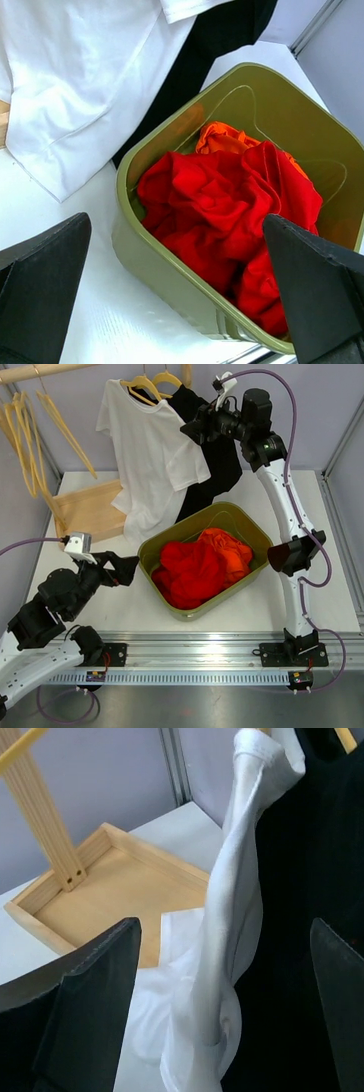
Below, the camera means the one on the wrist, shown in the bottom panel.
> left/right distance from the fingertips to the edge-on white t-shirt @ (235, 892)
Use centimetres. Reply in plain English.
Something like 0.5 centimeters right.
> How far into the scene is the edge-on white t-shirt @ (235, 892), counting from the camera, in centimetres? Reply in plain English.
16.4 centimeters from the camera.
